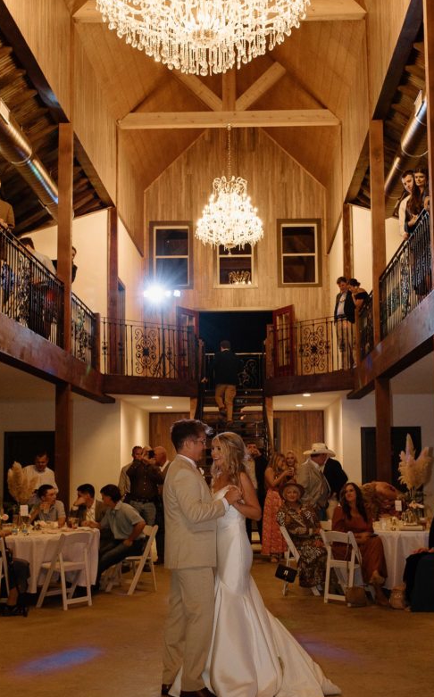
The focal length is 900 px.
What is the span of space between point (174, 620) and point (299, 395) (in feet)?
38.9

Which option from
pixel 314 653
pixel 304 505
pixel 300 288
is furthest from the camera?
pixel 300 288

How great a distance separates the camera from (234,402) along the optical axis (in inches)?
722

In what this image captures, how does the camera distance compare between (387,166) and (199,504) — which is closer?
(199,504)

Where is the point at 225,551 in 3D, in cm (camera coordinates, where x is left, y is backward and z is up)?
(-5, -502, -115)

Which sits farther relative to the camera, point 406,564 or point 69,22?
point 69,22

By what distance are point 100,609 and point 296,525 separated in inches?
84.6

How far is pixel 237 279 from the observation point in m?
20.2

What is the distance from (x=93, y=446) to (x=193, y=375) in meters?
2.55

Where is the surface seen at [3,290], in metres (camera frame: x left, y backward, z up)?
(2.35, -9.88, 0.64)

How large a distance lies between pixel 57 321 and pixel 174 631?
774cm

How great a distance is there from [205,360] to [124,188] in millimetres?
4477

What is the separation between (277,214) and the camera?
20.2 m

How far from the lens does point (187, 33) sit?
8462 mm

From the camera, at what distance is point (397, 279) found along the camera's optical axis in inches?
420

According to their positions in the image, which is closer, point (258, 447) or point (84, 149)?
point (84, 149)

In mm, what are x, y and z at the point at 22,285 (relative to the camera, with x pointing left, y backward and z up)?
(2269, -10502, 740)

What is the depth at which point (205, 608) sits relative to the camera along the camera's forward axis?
4806mm

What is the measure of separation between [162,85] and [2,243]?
29.8ft

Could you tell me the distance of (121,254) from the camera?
17.2m

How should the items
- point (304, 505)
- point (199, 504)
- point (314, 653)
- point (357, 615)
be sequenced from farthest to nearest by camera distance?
point (304, 505)
point (357, 615)
point (314, 653)
point (199, 504)

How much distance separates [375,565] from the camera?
855cm

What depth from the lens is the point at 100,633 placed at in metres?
7.27
